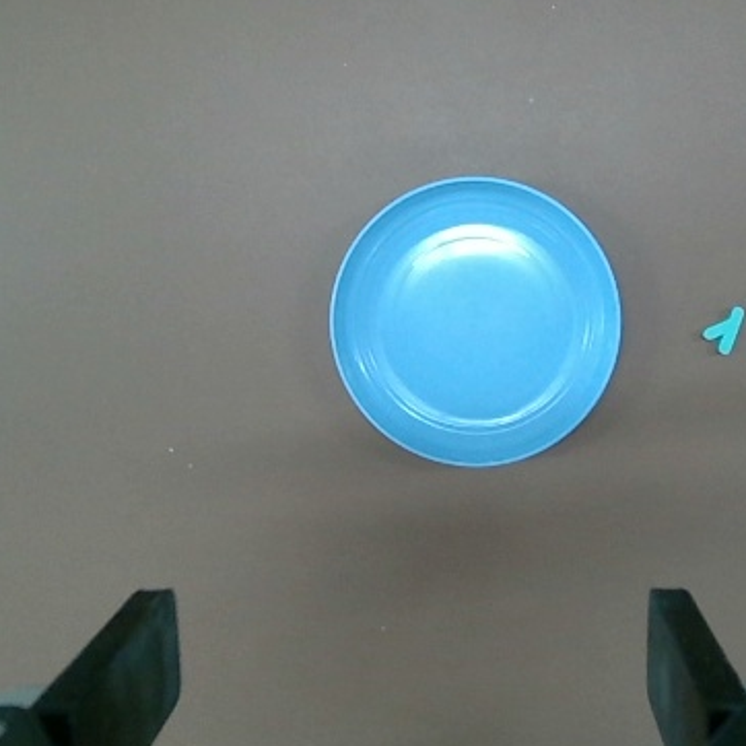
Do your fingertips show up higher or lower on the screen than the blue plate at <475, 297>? In the picture, the fingertips appear lower than the blue plate at <475, 297>.
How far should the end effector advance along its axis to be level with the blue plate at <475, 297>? About 0.398 meters.
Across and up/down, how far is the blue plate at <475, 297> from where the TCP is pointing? 0.016 meters to the right and 0.033 meters up, then it's aligned.
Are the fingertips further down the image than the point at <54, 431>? Yes.
